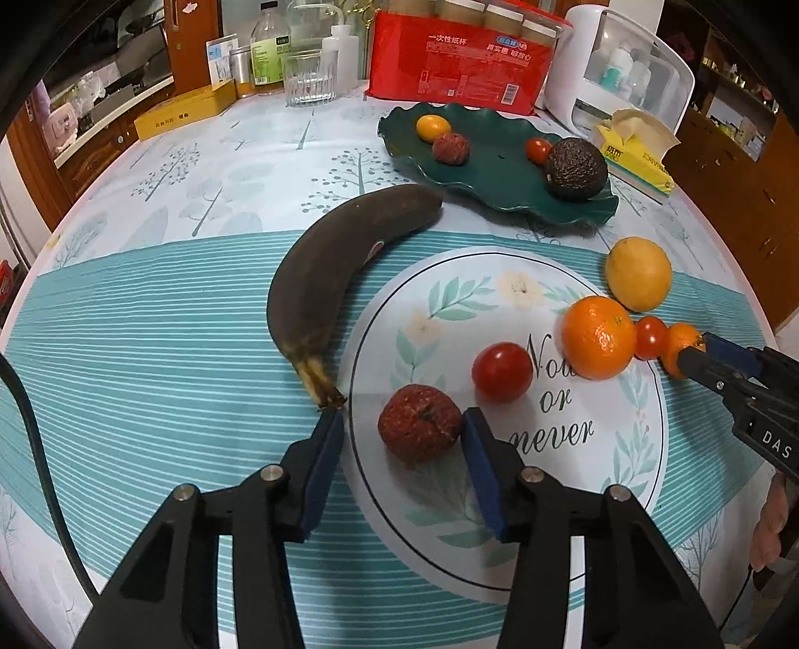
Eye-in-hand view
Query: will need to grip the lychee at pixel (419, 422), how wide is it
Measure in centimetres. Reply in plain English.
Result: The lychee at pixel (419, 422): about 3.0 centimetres.
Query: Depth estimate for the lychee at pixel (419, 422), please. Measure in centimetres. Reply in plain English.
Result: About 10.6 centimetres from the camera.
